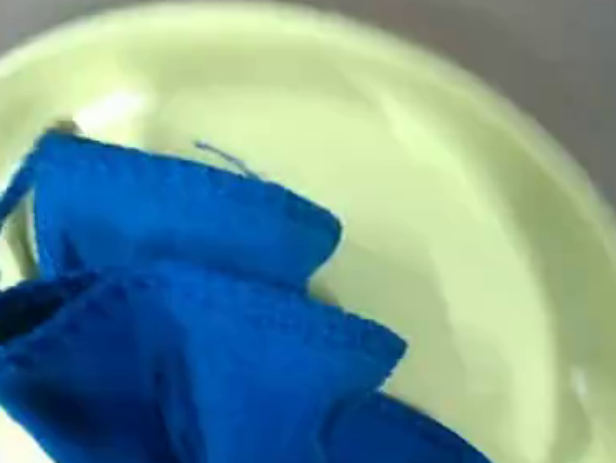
What distance is the point at (299, 101) from the camera at? Tell me briefly.

13.2 cm.

Where in the image can you see a bunched blue cloth? (Use "n/a" if it's out of view.)

(215, 376)

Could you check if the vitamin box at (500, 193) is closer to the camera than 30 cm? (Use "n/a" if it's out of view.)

n/a

Depth to the point at (80, 80), please. Tell me briefly.

Maybe 12.9 cm.

